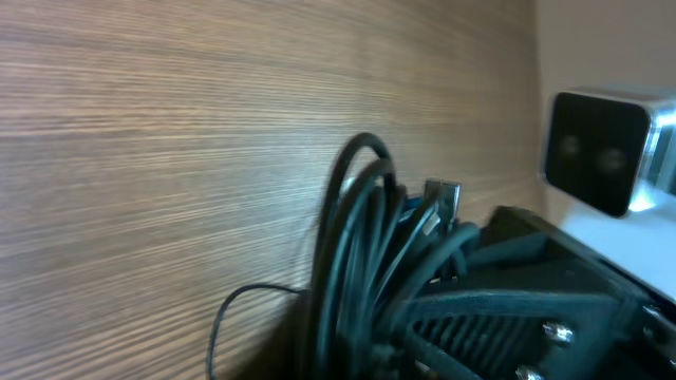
**Question:** Find the distance between the spot at column 232, row 176 and the spot at column 495, row 202. [inches]
**Answer:** 18.8 in

**Question:** So how far away from us is the spot at column 439, row 133 in this picture, in inches?
**Answer:** 18.7 in

**Question:** camera to the spot at column 69, row 350 distance pls
[inches]
**Answer:** 8.0 in

